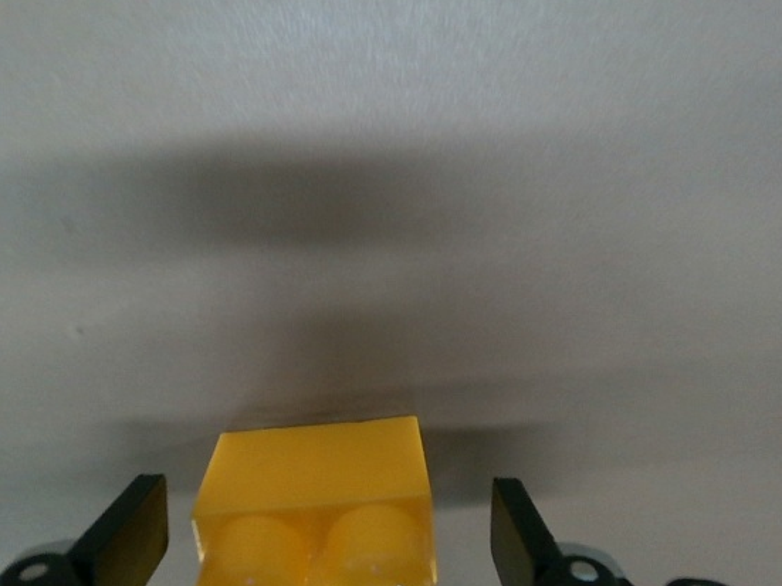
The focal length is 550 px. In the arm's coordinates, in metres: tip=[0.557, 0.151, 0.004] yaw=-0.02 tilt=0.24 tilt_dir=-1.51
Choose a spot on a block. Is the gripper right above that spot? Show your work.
Block: at (312, 510)
Going straight down, the gripper lands at: (331, 489)
Error right in the image ≈ -0.003 m
Error up in the image ≈ 0.012 m, ignoring height (the point only appears below the landing spot because of the viewpoint)
Image right, in the arm's axes = (cos(yaw), sin(yaw)) = (cos(-0.02), sin(-0.02)) = (1.000, -0.020)
Image up, in the arm's axes = (-sin(yaw), cos(yaw)) = (0.020, 1.000)
Move = error right × image right + error up × image up = -0.003 × (1.000, -0.020) + 0.012 × (0.020, 1.000) = (-0.003, 0.012) m
Target = tip + move = (0.557, 0.151) + (-0.003, 0.012) = (0.554, 0.163) m
Distance to move = √((-0.003)² + 0.012²) = 0.012 m
Lined up (within 0.02 m)? 0.012 < 0.02, so yes
